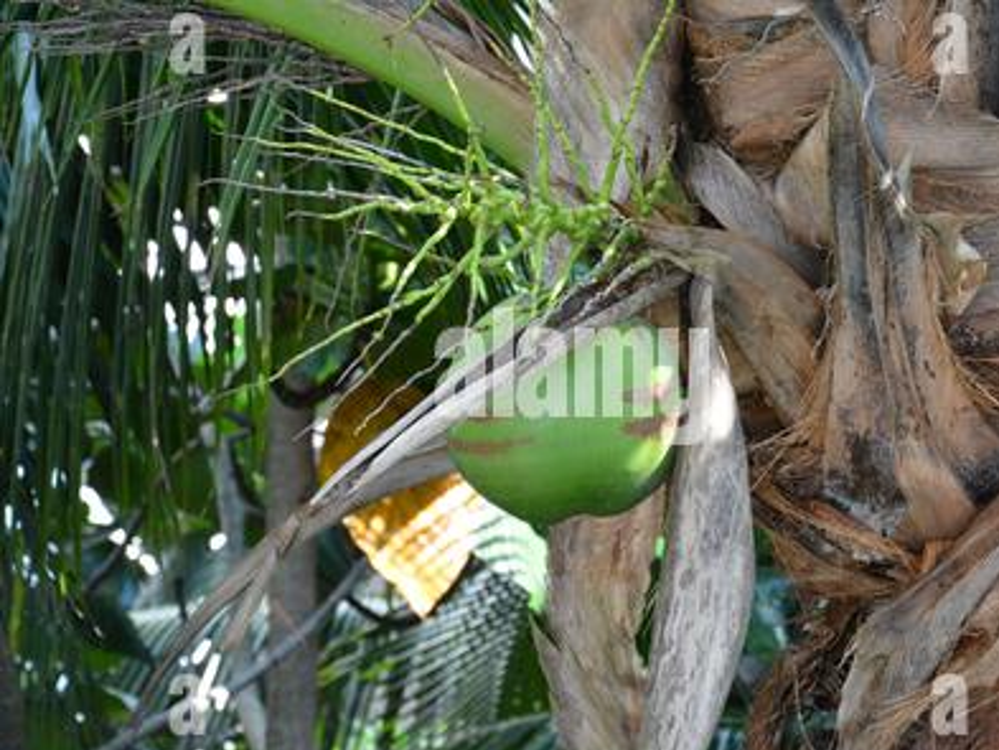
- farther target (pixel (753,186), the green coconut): Pixel (753,186)
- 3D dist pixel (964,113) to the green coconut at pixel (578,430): 2 feet
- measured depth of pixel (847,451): 10 feet
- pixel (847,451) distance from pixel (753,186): 1 foot
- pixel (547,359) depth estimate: 9 feet
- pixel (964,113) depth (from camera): 10 feet
